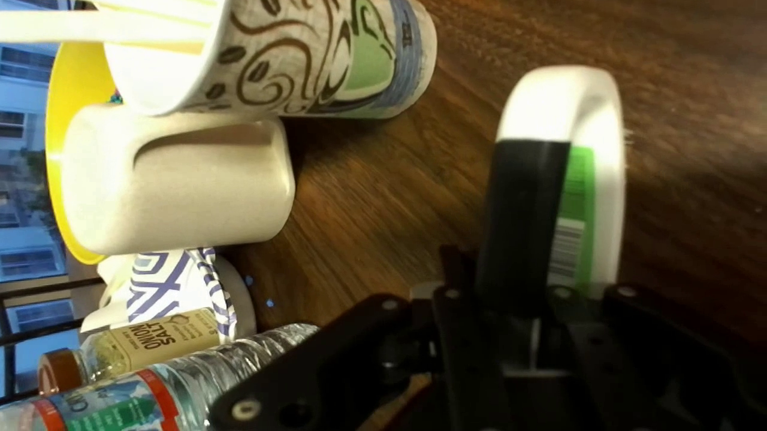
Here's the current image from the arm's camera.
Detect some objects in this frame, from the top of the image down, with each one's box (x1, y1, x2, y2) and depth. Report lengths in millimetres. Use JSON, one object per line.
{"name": "paper coffee cup", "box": [105, 0, 437, 118], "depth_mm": 167}
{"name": "yellow bowl", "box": [46, 43, 116, 265], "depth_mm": 378}
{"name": "white ceramic mug", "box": [61, 104, 295, 256], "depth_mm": 209}
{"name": "blue and white cloth", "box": [126, 248, 237, 340], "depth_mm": 362}
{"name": "clear plastic water bottle", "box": [0, 324, 317, 431], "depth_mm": 185}

